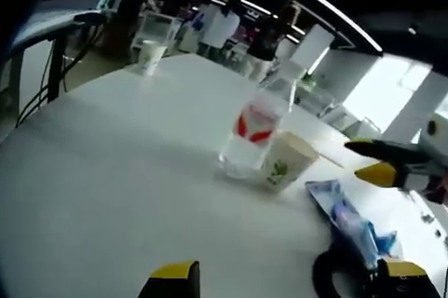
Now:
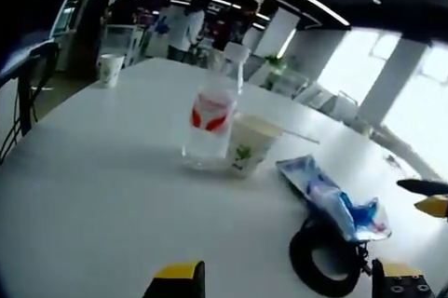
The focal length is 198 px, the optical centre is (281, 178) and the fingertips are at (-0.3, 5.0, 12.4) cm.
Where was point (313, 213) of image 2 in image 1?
[337, 238]
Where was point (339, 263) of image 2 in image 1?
[355, 287]
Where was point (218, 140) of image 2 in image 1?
[258, 152]
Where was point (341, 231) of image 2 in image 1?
[363, 259]
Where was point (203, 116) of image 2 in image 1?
[250, 127]
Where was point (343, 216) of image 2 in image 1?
[368, 246]
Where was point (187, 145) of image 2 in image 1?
[225, 151]
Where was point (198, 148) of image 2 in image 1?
[236, 156]
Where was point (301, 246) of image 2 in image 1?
[323, 268]
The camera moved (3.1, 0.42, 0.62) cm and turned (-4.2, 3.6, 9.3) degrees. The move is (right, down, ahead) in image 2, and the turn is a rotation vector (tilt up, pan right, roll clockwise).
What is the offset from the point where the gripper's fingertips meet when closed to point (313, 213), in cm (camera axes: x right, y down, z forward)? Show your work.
In image 1: (337, 238)
Lens distortion: too large to triangulate
Depth ≈ 28.8 cm
Right of the camera = (x − centre x) × depth / focal length = (313 − 281) × 28.8 / 198 = 4.7 cm
Down from the camera = (y − centre y) × depth / focal length = (213 − 178) × 28.8 / 198 = 5.1 cm
From the fingertips = (right, down, depth) − fingertips = (4.7, 5.1, 28.8) − (-0.3, 5.0, 12.4) = (5.0, 0.1, 16.4) cm
Between the fingers? no
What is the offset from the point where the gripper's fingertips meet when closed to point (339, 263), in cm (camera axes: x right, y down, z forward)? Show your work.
In image 1: (355, 287)
Lens distortion: too large to triangulate
Depth ≈ 24.5 cm
Right of the camera ≈ 7.9 cm
Down from the camera ≈ 11.5 cm
From the fingertips = (right, down, depth) − fingertips = (7.9, 11.5, 24.5) − (-0.3, 5.0, 12.4) = (8.2, 6.5, 12.1) cm
Between the fingers? no
